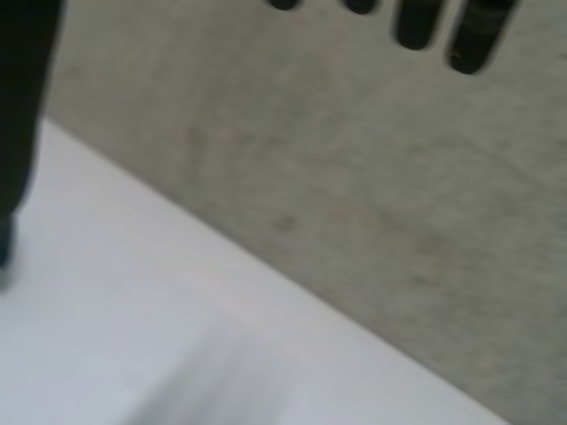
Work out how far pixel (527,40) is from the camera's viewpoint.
58.4 cm
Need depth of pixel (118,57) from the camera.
72.3 cm
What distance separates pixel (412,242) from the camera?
67.6 cm
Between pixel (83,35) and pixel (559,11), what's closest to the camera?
pixel (559,11)
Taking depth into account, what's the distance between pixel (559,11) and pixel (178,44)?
50.4 cm
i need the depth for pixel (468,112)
62.0 cm
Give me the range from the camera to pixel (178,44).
69.5 cm
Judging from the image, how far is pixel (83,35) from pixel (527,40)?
63.7 cm
